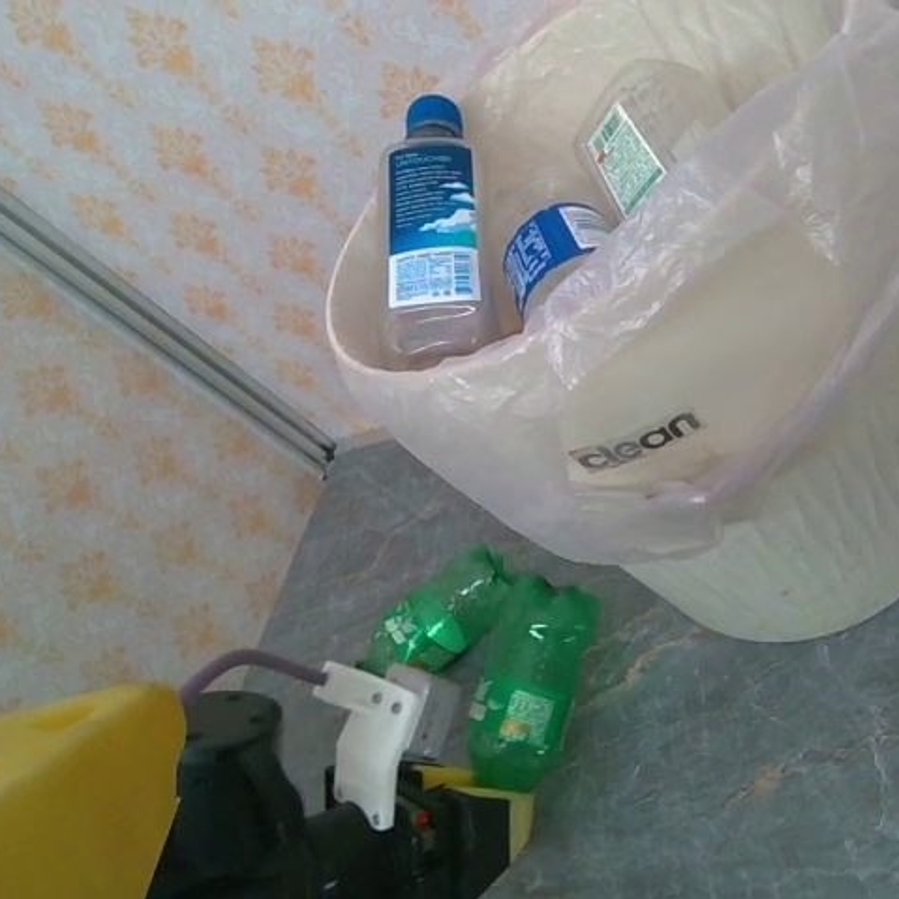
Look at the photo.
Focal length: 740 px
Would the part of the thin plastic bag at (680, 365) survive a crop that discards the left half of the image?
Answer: Yes
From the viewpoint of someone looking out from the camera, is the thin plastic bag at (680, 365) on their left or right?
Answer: Right
